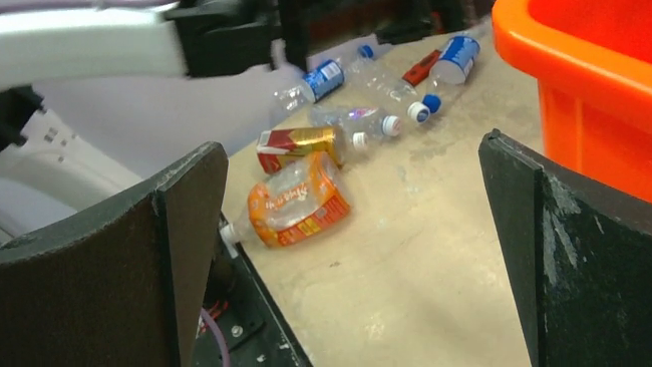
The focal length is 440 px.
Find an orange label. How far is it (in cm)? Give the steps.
Location: (317, 191)
Opposite edges: (255, 227), (336, 181)
Size in the image = √((336 − 255)² + (227 − 181)²) = 93 px
True size ≈ 13.9 cm
Distance = focal length × true size / size in the image = 440 × 13.9 / 93 = 65.8 cm
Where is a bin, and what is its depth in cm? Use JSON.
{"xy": [627, 21], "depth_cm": 30.0}
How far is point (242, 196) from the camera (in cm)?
75.9
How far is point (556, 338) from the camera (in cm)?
10.0
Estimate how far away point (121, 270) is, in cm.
8.9
